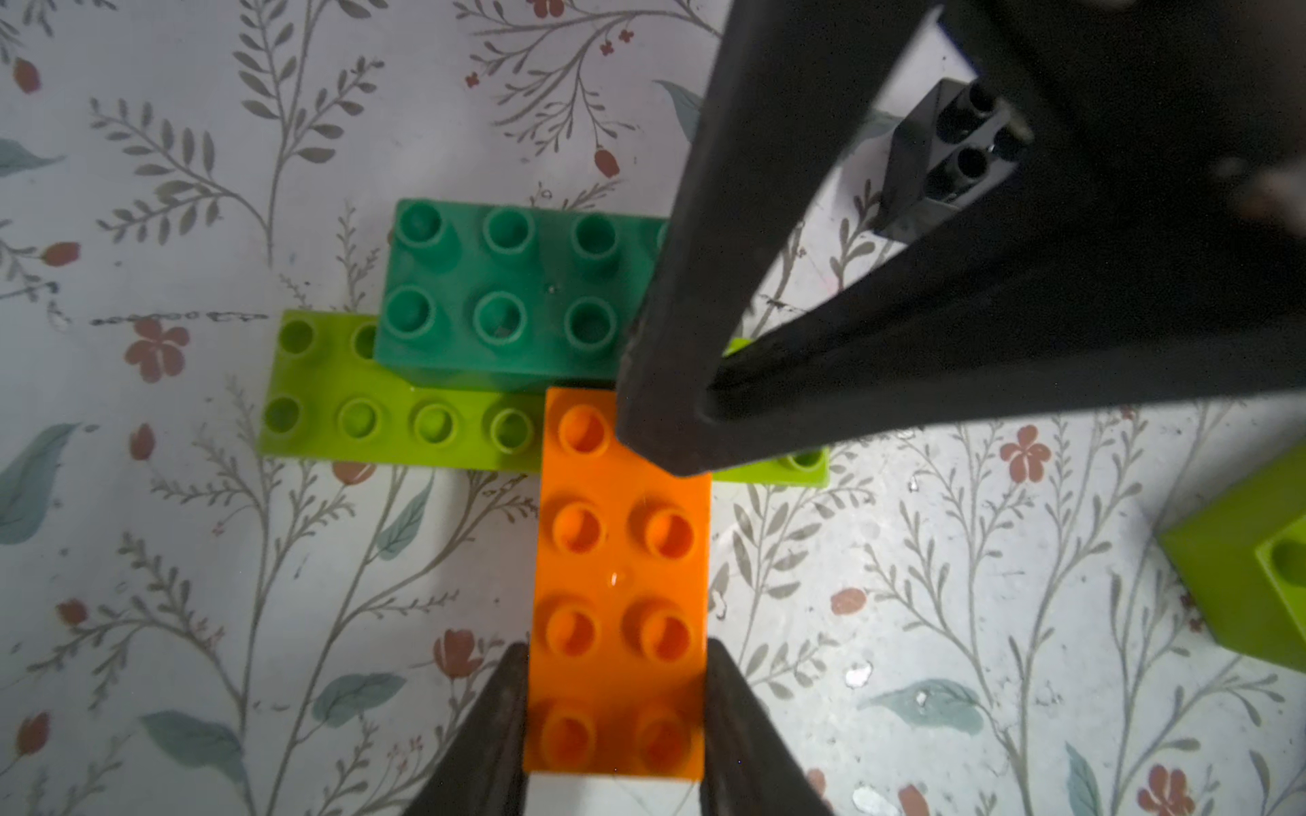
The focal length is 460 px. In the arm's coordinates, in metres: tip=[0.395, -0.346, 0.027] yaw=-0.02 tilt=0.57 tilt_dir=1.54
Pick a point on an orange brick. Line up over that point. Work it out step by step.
Orange brick: at (621, 579)
Where the gripper would land: (622, 661)
Error right in the picture ≈ 0.001 m
Error up in the picture ≈ 0.019 m
Picture right, in the arm's axes = (cos(yaw), sin(yaw)) = (cos(-0.02), sin(-0.02)) = (1.000, -0.020)
Picture up, in the arm's axes = (-sin(yaw), cos(yaw)) = (0.020, 1.000)
Move = error right * picture right + error up * picture up = 0.001 * (1.000, -0.020) + 0.019 * (0.020, 1.000) = (0.001, 0.019) m
Target = tip + move = (0.395, -0.346) + (0.001, 0.019) = (0.396, -0.327) m
Distance to move = sqrt(0.001^2 + 0.019^2) = 0.019 m
Lined up already (within 0.02 m)? 0.019 < 0.02, so yes
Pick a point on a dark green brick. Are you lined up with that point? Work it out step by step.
Dark green brick: at (509, 296)
Where the gripper would land: (622, 661)
Error right in the picture ≈ -0.020 m
Error up in the picture ≈ 0.069 m
Picture right, in the arm's axes = (cos(yaw), sin(yaw)) = (cos(-0.02), sin(-0.02)) = (1.000, -0.020)
Picture up, in the arm's axes = (-sin(yaw), cos(yaw)) = (0.020, 1.000)
Move = error right * picture right + error up * picture up = -0.020 * (1.000, -0.020) + 0.069 * (0.020, 1.000) = (-0.019, 0.069) m
Target = tip + move = (0.395, -0.346) + (-0.019, 0.069) = (0.376, -0.277) m
Distance to move = sqrt((-0.019)^2 + 0.069^2) = 0.072 m
Lined up (within 0.02 m)? 0.072 >= 0.02, so no
